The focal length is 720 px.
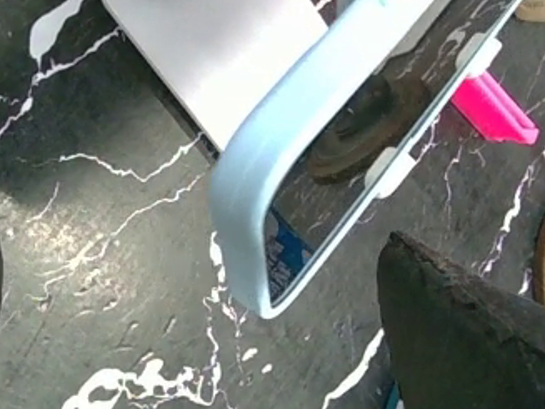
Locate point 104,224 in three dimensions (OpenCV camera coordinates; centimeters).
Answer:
(-5.7, 0.7, 23.8)

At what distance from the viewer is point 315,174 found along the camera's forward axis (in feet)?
0.49

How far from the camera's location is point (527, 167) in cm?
38.6

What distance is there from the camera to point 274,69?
26.5 cm

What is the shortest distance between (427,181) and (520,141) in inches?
1.87

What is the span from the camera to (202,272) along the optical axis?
267 mm

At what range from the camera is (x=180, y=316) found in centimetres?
26.4

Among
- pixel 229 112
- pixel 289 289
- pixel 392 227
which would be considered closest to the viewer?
pixel 289 289

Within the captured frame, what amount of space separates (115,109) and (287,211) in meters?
0.11

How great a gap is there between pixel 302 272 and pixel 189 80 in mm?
90

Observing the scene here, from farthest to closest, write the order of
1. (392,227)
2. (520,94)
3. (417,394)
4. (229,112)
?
(520,94) → (392,227) → (229,112) → (417,394)

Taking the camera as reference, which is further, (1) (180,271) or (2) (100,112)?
(1) (180,271)

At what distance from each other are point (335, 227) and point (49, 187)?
95 millimetres

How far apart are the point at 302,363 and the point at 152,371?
0.07 m

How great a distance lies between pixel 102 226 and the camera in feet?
0.78

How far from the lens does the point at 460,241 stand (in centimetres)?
36.0

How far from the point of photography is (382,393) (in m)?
0.34

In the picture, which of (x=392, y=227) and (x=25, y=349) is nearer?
(x=25, y=349)

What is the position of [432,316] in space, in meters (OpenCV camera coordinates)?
(0.025, 0.017, 0.119)

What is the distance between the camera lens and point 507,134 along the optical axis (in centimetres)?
34.4

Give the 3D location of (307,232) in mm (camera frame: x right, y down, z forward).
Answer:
(8, 6, 168)

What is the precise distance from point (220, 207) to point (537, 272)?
12.20 inches

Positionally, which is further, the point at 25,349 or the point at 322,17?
the point at 322,17
